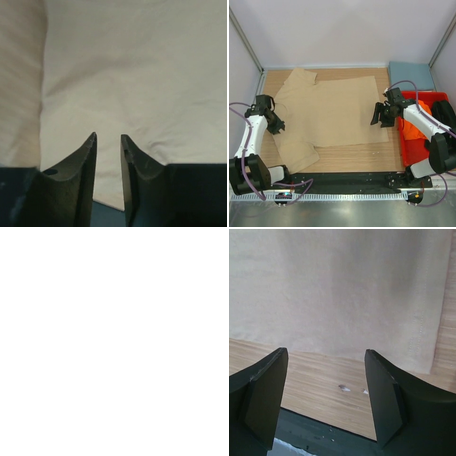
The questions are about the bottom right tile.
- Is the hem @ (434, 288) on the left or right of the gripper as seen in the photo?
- Right
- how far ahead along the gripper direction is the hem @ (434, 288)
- 5.0 cm
